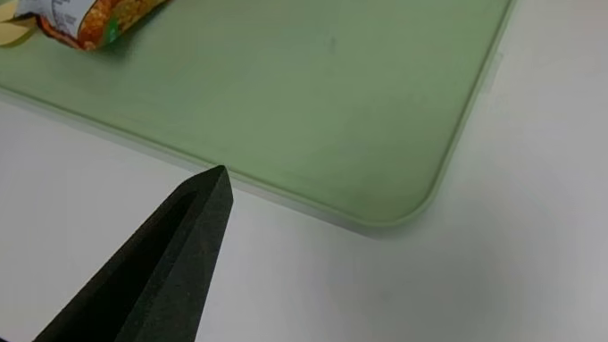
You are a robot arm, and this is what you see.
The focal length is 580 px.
1. What distance separates the tray located at (467,125) from the camera? Use centimetres.
around 34.7 cm
2. What distance separates the point at (505,213) from the camera? Use centimetres.
around 31.9 cm
3. What distance separates the point at (578,245) from the camera? Use centimetres.
around 30.0 cm
4. What distance separates the point at (227,141) from the camera? Use centimetres.
around 38.9 cm
5. What distance separates the point at (15,77) from the camera? Use centimetres.
around 46.0 cm
